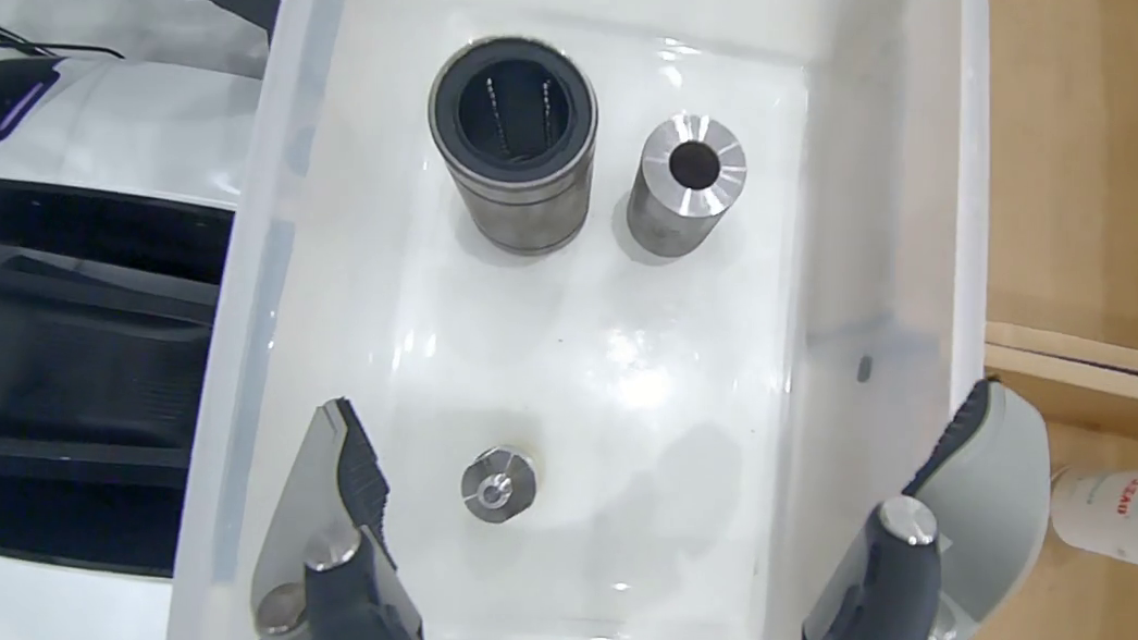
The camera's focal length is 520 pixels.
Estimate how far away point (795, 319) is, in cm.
23.9
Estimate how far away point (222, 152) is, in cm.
42.9
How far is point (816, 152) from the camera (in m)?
0.24
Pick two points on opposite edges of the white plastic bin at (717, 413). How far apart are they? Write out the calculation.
Real size ≈ 19.4 cm
Edge pixels: (227, 277), (982, 317)
Size in pixels = √((982 − 227)² + (317 − 277)²) = 756 px
